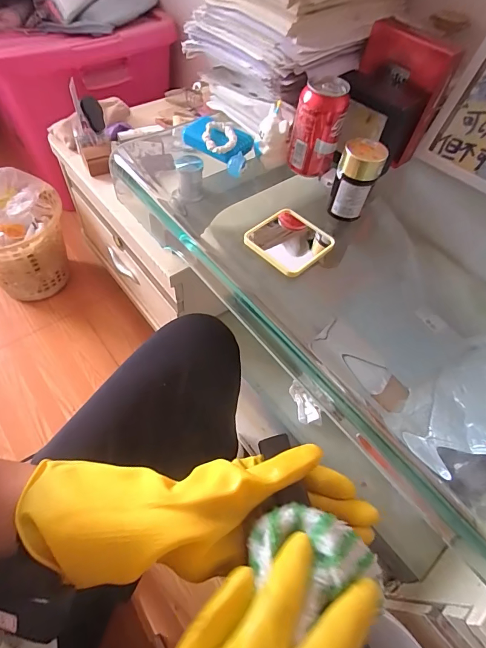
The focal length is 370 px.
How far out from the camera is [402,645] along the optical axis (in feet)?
1.712

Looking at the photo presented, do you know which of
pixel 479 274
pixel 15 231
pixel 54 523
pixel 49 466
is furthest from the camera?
pixel 15 231

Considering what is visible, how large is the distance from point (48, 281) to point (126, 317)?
9.13 inches

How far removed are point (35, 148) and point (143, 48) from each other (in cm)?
42.7

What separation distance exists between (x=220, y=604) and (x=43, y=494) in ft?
0.495

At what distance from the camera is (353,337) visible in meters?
0.703

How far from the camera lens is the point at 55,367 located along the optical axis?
88.8cm

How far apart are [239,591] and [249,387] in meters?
0.479

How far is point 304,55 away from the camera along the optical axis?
1.547 feet

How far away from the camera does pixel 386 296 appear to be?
2.563 ft

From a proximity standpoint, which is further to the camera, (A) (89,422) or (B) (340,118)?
(B) (340,118)

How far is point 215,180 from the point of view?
0.628m

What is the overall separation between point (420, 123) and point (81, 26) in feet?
2.851

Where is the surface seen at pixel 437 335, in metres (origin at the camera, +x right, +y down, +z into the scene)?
(0.368, 0.022, 0.716)

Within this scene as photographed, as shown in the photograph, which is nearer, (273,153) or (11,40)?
(273,153)

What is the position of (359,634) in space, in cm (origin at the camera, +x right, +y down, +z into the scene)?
(6.8, 18.2, 21.9)

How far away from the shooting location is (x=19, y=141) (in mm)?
1076

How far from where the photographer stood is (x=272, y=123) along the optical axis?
517 millimetres

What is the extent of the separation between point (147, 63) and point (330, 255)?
0.702 m

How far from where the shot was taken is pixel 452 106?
0.542 metres

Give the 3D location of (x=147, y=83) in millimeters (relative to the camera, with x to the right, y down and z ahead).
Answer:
(-257, -642, 988)

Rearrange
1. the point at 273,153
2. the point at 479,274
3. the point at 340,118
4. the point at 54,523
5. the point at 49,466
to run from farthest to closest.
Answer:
1. the point at 479,274
2. the point at 273,153
3. the point at 340,118
4. the point at 49,466
5. the point at 54,523

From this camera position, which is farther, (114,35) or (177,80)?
(177,80)
